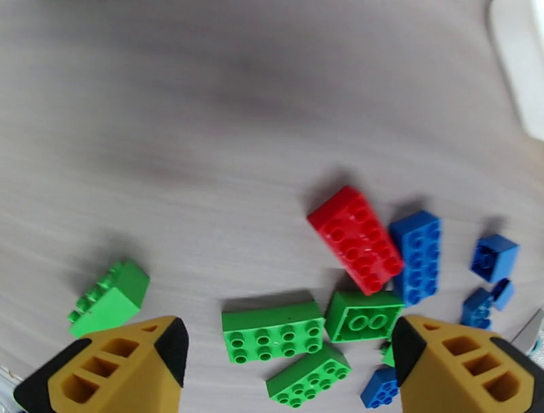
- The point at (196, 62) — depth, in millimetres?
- Approximately 127 millimetres.
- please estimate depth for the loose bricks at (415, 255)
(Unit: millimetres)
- Approximately 168 millimetres.
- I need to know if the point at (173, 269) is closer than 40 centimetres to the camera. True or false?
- True.
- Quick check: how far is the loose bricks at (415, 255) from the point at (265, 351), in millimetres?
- Approximately 114 millimetres.
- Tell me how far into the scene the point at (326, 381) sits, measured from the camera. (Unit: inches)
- Approximately 7.4 inches.
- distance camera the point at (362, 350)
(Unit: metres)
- Approximately 0.214 metres.
